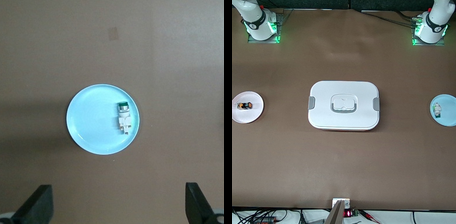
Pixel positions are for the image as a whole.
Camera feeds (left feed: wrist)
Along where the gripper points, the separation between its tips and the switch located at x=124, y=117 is 0.390 metres.
